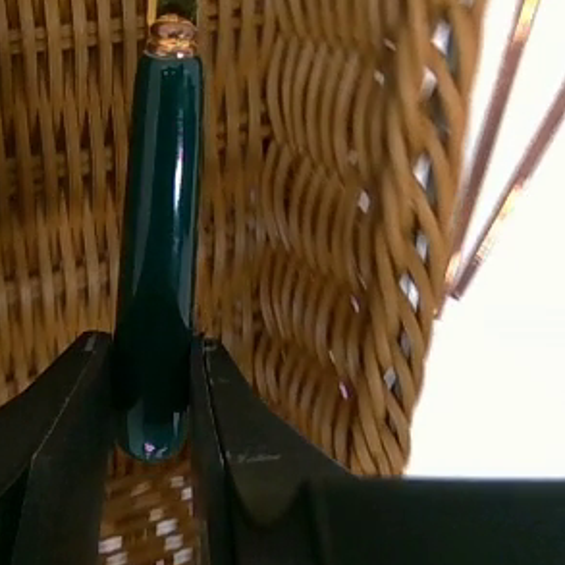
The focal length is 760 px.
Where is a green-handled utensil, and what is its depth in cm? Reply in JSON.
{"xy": [151, 349], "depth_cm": 13.3}
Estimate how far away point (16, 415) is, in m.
0.099
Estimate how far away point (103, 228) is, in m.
0.188
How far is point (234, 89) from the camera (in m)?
0.182
